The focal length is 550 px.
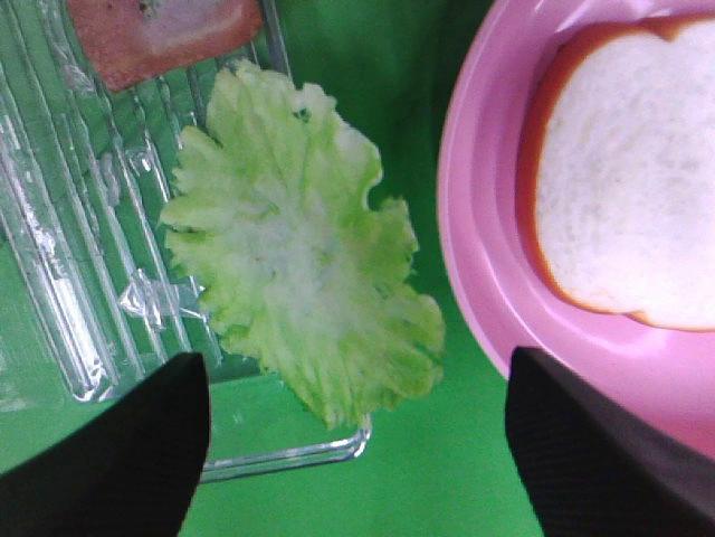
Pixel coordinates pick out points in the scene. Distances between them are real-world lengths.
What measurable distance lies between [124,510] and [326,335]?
0.087 m

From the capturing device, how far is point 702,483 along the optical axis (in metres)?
0.069

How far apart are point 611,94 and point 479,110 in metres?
0.038

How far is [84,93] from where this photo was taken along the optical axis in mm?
193

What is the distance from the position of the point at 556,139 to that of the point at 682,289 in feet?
0.218

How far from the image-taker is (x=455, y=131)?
0.165m

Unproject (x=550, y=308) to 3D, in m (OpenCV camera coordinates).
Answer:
(0.071, 0.023, 0.203)

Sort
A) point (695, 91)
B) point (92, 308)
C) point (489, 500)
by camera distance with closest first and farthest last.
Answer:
point (695, 91)
point (92, 308)
point (489, 500)

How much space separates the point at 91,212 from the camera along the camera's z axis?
20.6cm

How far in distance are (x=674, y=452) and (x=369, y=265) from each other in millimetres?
77

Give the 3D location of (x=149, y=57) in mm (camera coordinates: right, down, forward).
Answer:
(-69, -63, 187)

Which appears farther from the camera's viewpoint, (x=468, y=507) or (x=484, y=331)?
(x=468, y=507)

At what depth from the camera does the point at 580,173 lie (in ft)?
0.573

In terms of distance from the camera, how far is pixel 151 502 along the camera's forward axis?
0.090 meters

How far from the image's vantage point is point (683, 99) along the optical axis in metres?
0.165

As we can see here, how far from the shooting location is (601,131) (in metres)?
0.170

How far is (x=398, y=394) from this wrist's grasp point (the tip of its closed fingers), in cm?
3.2

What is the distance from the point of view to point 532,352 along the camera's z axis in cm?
11.4

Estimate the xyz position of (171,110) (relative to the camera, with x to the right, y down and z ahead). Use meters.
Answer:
(-0.064, -0.047, 0.194)

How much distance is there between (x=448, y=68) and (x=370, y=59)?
0.027 meters

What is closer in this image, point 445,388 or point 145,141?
point 145,141

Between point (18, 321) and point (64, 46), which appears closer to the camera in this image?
point (64, 46)

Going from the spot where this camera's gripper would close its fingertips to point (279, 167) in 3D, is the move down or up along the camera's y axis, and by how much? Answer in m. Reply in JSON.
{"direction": "up", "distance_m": 0.053}

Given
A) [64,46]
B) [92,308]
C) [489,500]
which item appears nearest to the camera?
[64,46]

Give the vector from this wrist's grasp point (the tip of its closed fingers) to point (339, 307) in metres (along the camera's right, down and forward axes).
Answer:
(-0.004, -0.014, 0.032)

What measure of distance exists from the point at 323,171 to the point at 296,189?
0.016 m

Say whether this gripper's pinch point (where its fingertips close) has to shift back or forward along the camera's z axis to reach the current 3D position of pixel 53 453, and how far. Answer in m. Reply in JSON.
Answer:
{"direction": "back", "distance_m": 0.042}
